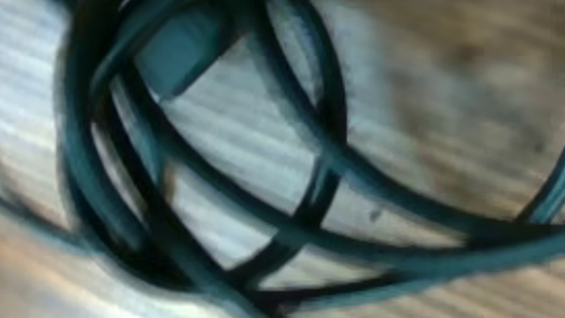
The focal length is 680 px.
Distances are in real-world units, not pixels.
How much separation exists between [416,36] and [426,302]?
74 mm

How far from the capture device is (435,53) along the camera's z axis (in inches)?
5.43

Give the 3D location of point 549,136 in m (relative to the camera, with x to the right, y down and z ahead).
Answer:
(0.055, -0.005, 0.134)

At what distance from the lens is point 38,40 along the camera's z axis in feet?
0.643

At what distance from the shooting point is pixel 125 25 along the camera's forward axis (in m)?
0.115

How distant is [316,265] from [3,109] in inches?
4.43

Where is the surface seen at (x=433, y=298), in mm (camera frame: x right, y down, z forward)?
(40, 36, 173)

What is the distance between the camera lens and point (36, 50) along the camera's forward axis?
0.199m

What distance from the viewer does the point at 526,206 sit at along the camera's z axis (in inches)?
5.30

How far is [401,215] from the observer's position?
16.3 centimetres

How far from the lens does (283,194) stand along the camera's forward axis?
0.588 feet

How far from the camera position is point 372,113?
0.502 ft

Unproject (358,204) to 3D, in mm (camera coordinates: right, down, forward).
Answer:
(19, 11, 168)

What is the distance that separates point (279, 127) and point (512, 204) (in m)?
0.059

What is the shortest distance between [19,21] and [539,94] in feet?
0.467

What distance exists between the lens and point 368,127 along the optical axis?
156 mm
